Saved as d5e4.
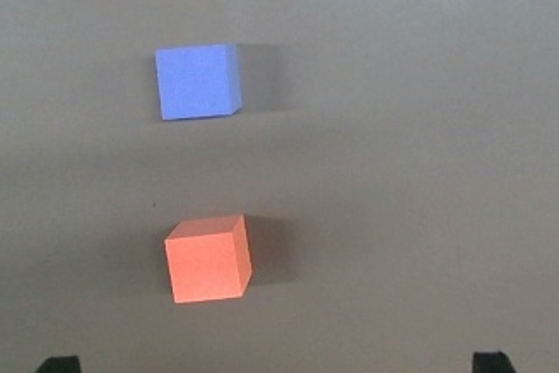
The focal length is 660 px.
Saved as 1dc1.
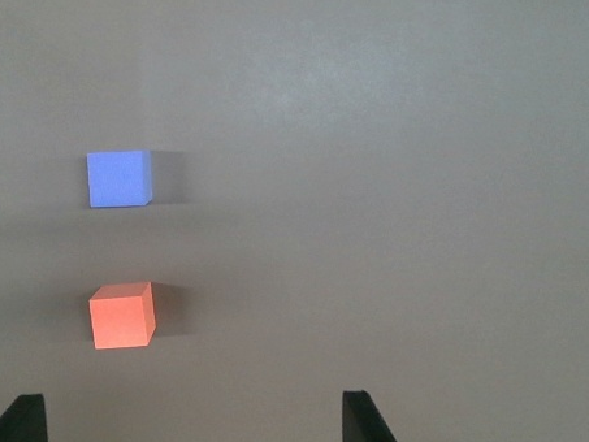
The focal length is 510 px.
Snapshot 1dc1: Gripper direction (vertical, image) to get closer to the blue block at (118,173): up.
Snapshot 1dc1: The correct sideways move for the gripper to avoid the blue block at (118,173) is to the right.
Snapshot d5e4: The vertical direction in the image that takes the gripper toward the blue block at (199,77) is up.
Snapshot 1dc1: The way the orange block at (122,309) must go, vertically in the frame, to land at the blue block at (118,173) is up.
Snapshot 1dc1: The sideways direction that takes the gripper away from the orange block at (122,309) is right.
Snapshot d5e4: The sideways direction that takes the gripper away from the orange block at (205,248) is right.
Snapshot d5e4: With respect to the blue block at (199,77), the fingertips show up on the right side of the frame.
